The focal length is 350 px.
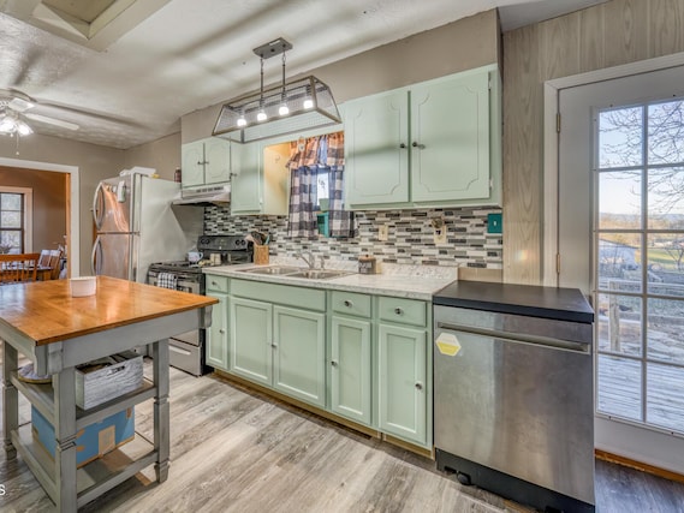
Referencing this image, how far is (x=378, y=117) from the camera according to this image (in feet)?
7.29

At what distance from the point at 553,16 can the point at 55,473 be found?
3.23 metres

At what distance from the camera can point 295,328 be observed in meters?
2.25

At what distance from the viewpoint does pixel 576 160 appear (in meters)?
1.95

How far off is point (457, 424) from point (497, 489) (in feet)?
1.01

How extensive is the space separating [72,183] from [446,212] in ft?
14.7

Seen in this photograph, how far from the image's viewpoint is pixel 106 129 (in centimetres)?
383

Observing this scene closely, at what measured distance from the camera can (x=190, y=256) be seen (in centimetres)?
334

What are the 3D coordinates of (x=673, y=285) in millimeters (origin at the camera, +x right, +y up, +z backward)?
(1602, -139, -1767)

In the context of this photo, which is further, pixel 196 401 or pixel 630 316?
pixel 196 401

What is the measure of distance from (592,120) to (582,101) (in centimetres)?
12

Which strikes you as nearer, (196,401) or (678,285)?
(678,285)

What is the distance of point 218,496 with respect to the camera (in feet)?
5.15

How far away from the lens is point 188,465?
1.76 m

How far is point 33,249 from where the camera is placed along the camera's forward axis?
588cm

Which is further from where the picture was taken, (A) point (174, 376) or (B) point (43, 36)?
(A) point (174, 376)

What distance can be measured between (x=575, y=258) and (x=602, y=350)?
1.65 ft

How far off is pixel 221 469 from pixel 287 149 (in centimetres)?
238

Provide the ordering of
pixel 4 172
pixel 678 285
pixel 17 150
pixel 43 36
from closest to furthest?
1. pixel 678 285
2. pixel 43 36
3. pixel 17 150
4. pixel 4 172

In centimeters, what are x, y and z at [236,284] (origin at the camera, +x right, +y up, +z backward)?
(-79, -20, -256)

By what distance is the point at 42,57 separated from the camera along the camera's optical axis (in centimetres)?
232

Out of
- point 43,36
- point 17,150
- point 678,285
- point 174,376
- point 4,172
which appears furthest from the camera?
point 4,172

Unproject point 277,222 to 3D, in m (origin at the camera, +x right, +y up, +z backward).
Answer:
(-0.60, 0.31, -3.16)
